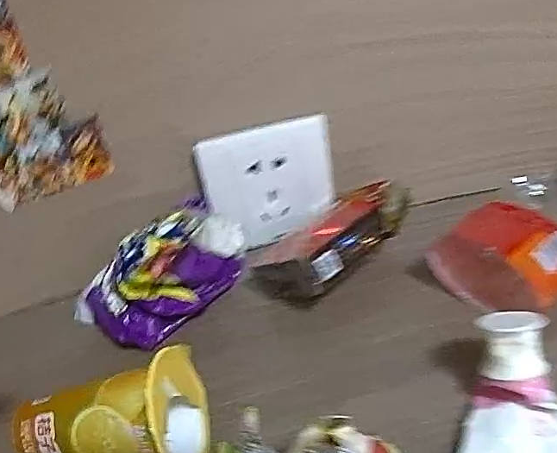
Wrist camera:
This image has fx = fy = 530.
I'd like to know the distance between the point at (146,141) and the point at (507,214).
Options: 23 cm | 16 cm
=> 23 cm
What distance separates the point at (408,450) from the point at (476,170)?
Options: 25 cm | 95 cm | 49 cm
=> 25 cm
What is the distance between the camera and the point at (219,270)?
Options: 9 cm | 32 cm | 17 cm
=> 32 cm
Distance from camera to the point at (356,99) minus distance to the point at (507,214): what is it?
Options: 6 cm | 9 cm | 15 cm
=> 6 cm
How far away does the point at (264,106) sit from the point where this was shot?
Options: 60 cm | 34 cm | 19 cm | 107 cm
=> 34 cm
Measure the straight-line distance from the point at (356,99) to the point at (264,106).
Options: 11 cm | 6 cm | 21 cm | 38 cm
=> 6 cm
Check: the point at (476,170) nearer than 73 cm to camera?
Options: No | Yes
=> Yes
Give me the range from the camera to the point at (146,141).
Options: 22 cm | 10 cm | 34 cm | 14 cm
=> 34 cm
